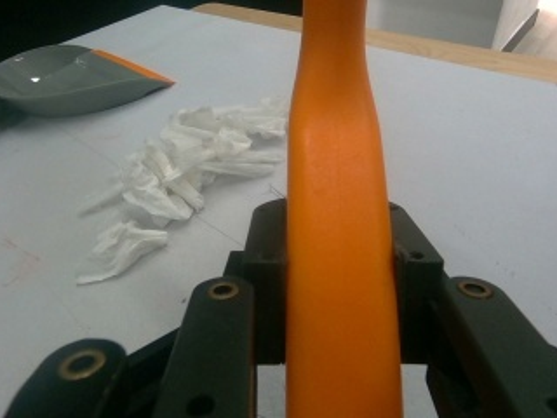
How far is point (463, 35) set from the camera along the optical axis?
60.26 inches

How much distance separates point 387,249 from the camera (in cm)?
7.8

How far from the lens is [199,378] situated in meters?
0.05

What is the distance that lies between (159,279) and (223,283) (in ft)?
0.54

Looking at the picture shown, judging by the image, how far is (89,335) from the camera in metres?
0.20

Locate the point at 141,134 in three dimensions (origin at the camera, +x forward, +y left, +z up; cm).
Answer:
(34.5, 12.3, 6.7)

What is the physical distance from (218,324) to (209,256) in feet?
0.57

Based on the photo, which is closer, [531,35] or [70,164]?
[70,164]

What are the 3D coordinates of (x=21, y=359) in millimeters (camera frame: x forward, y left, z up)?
(197, 131, -77)

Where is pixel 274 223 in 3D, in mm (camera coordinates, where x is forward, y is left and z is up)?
(93, 1, -4)

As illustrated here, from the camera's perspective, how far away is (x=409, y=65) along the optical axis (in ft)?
1.26

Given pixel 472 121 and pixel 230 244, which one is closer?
pixel 230 244

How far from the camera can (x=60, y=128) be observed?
37.0 cm

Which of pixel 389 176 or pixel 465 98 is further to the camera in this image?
pixel 465 98

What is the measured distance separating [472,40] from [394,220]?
69.53 inches

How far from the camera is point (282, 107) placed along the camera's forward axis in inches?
13.08

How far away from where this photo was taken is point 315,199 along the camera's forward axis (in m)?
0.08

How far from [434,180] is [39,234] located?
275 mm

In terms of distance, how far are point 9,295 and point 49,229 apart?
0.05 m

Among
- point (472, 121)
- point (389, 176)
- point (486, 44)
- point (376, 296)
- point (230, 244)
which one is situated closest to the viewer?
point (376, 296)

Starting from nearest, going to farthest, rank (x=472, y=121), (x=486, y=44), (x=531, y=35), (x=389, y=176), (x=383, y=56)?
(x=389, y=176) → (x=472, y=121) → (x=383, y=56) → (x=486, y=44) → (x=531, y=35)

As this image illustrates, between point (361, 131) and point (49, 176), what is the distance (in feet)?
1.00

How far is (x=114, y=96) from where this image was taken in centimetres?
38.4
